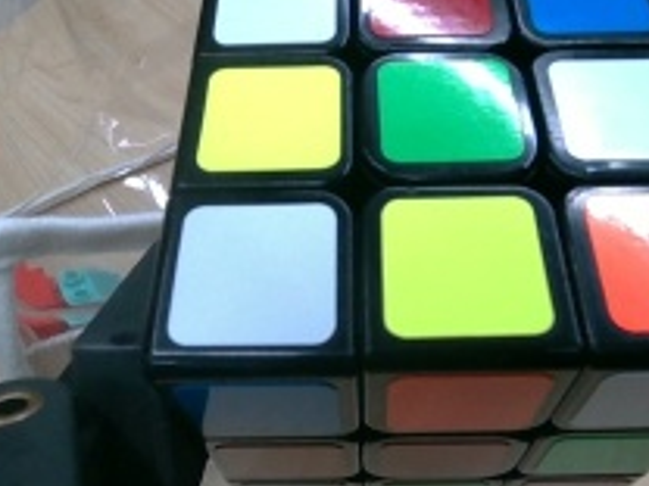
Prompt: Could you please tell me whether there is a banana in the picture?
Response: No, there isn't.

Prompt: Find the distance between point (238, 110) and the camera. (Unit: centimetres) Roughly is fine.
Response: 8

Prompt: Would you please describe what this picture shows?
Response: A close-up of a scrambled puzzle cube with black edges and colourful stickers, beside a dark gripper part, with a pale container holding red and teal items on the left.

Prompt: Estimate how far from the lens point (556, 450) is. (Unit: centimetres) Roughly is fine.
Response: 8

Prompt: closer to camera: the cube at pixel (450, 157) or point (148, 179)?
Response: cube at pixel (450, 157)

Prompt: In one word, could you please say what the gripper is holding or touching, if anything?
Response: Cube

